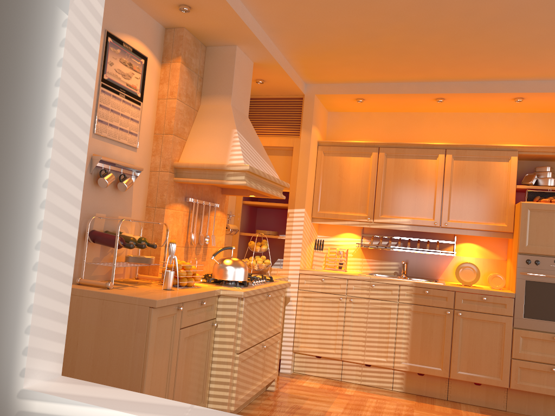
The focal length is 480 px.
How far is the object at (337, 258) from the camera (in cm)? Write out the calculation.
Edge pixels: (325, 258), (347, 260)
True size ≈ 21.8 cm
Apparent size = √((347 - 325)² + (260 - 258)²) = 22 px
Depth = focal length × true size / apparent size = 480 × 21.8 / 22 = 475.6 cm
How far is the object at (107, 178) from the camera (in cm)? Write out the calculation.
Edge pixels: (111, 172), (98, 185)
True size ≈ 10.4 cm
Apparent size = √((111 - 98)² + (185 - 172)²) = 18 px
Depth = focal length × true size / apparent size = 480 × 10.4 / 18 = 277.3 cm
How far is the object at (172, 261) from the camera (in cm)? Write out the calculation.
Edge pixels: (174, 241), (167, 290)
True size ≈ 28.2 cm
Apparent size = √((174 - 167)² + (290 - 241)²) = 49 px
Depth = focal length × true size / apparent size = 480 × 28.2 / 49 = 276.2 cm
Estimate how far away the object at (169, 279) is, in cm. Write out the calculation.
Edge pixels: (170, 270), (167, 289)
True size ≈ 11.4 cm
Apparent size = √((170 - 167)² + (289 - 270)²) = 19 px
Depth = focal length × true size / apparent size = 480 × 11.4 / 19 = 288.0 cm
